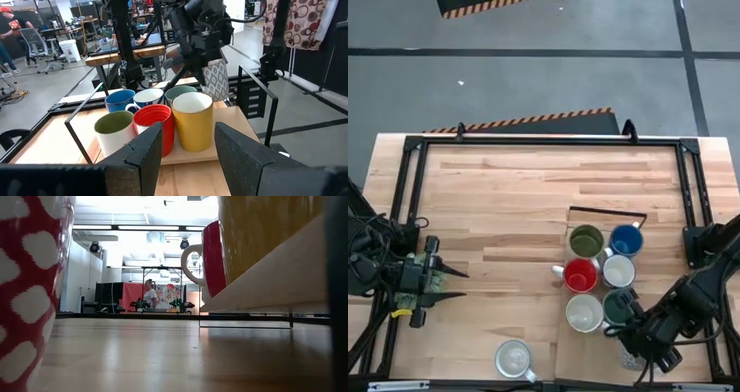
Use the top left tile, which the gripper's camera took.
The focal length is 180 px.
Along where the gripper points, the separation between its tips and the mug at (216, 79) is 365mm.
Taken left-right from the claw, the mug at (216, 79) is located 99mm to the right.
